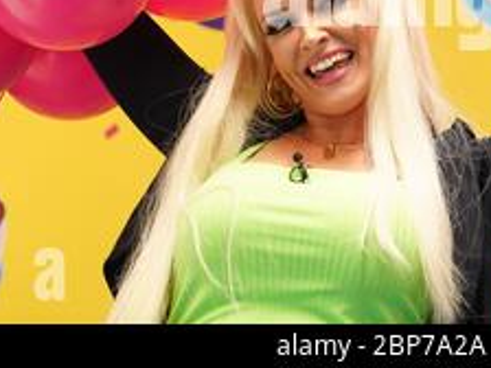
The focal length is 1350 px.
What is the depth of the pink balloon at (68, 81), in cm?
191.5
